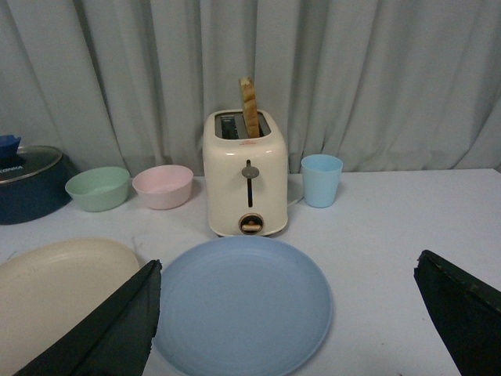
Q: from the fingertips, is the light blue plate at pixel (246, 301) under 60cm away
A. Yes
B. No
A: A. Yes
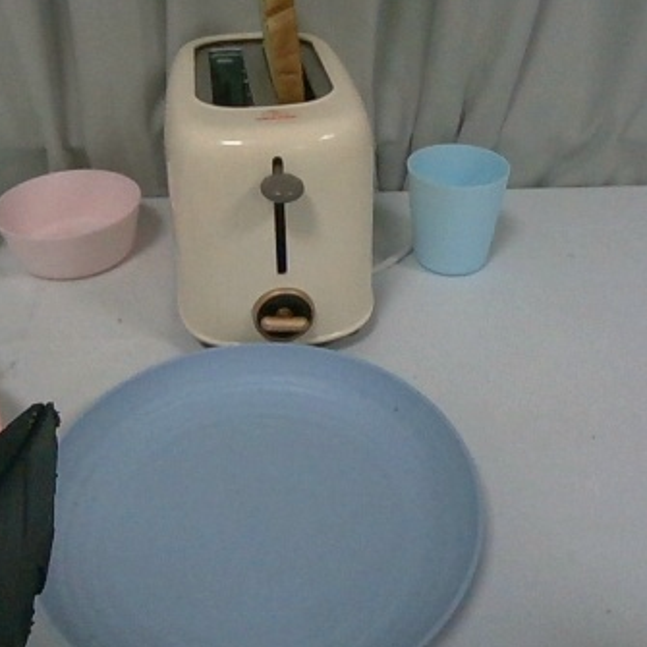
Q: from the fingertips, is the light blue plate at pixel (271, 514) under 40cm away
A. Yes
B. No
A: A. Yes
